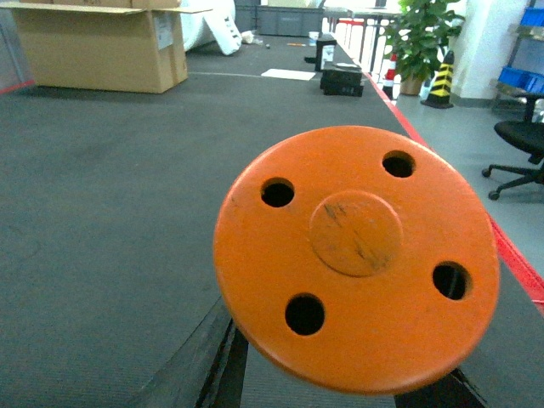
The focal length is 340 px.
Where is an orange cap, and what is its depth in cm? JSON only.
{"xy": [357, 256], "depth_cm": 7.8}
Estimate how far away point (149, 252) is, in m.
0.464
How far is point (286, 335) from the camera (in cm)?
7.4
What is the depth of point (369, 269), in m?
0.078
